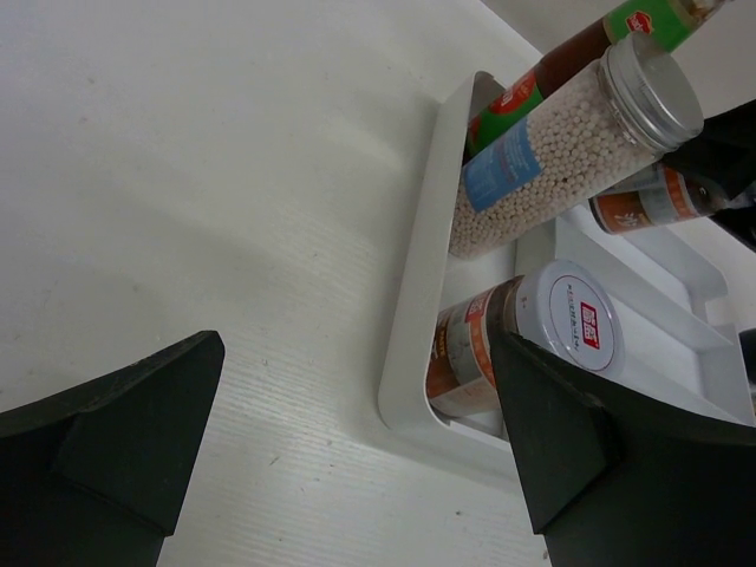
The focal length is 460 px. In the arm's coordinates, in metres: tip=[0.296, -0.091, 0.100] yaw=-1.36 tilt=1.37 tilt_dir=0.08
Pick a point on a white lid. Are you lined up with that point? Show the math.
White lid: at (565, 312)
Where the gripper would land, going straight down: (258, 394)
Gap right in the image ≈ 0.098 m
Gap up in the image ≈ 0.028 m
Image right, in the arm's axes = (cos(yaw), sin(yaw)) = (cos(-1.36), sin(-1.36)) = (0.209, -0.978)
Image up, in the arm's axes = (-sin(yaw), cos(yaw)) = (0.978, 0.209)
Move = gap right * image right + gap up * image up = 0.098 * (0.209, -0.978) + 0.028 * (0.978, 0.209) = (0.048, -0.090) m
Target = tip + move = (0.296, -0.091) + (0.048, -0.090) = (0.344, -0.181) m
Distance to move = sqrt(0.048^2 + (-0.090)^2) = 0.102 m
Lined up (within 0.02 m)? 0.102 >= 0.02, so no
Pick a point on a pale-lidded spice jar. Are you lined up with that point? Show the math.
Pale-lidded spice jar: at (629, 109)
Where the gripper would land, going straight down: (258, 394)
Gap right in the image ≈ 0.105 m
Gap up in the image ≈ 0.112 m
Image right, in the arm's axes = (cos(yaw), sin(yaw)) = (cos(-1.36), sin(-1.36)) = (0.209, -0.978)
Image up, in the arm's axes = (-sin(yaw), cos(yaw)) = (0.978, 0.209)
Move = gap right * image right + gap up * image up = 0.105 * (0.209, -0.978) + 0.112 * (0.978, 0.209) = (0.131, -0.079) m
Target = tip + move = (0.296, -0.091) + (0.131, -0.079) = (0.427, -0.170) m
Distance to move = sqrt(0.131^2 + (-0.079)^2) = 0.153 m
Lined up (within 0.02 m)? 0.153 >= 0.02, so no
